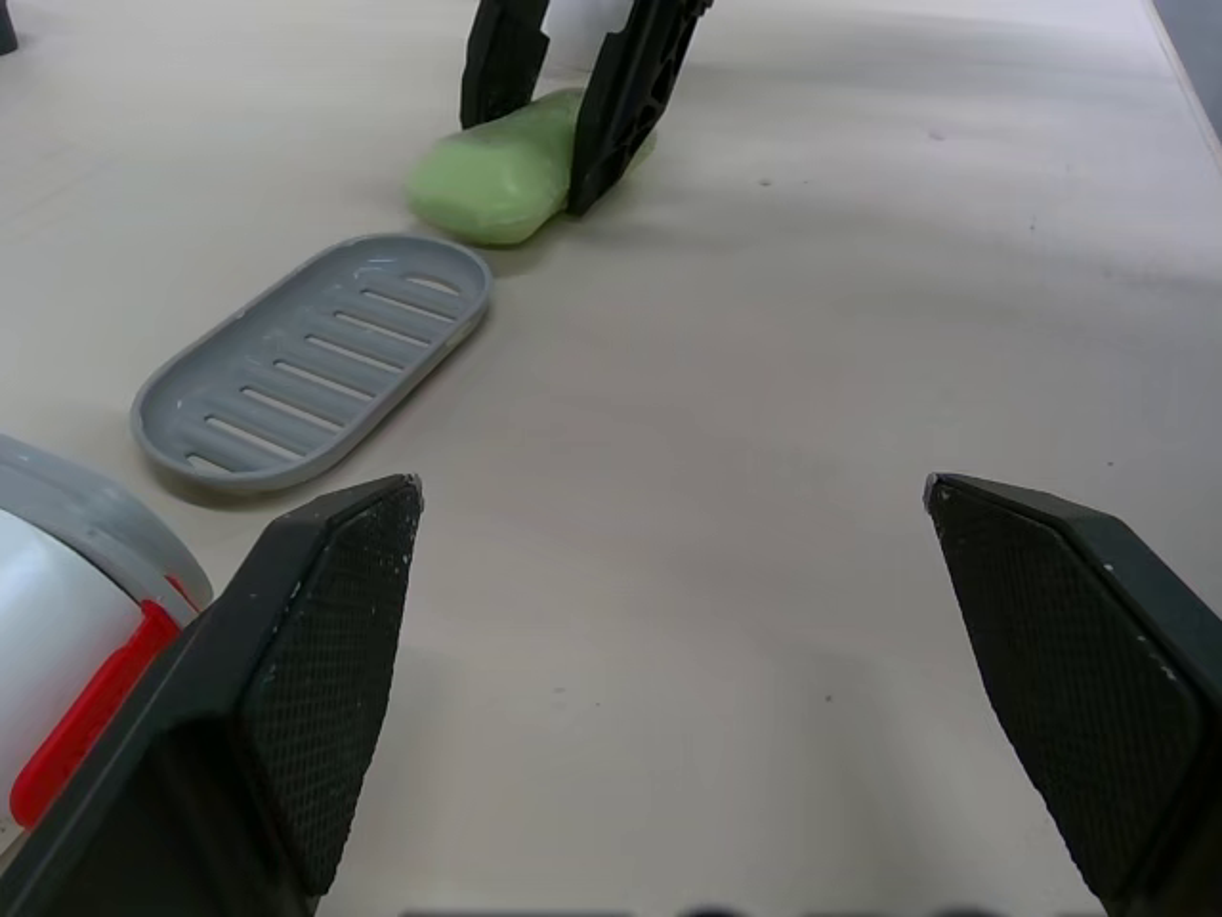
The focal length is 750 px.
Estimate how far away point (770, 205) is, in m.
0.245
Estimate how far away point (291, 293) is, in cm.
20.8
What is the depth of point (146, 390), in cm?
17.1
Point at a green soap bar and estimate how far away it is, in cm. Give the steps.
Pixel: (489, 182)
Opposite edges: (418, 217), (571, 152)
Size in pixels = √((571 - 418)² + (217 - 152)²) = 166 px
Physical size ≈ 5.2 cm
Distance = focal length × physical size / size in pixels = 750 × 5.2 / 166 = 23.5 cm
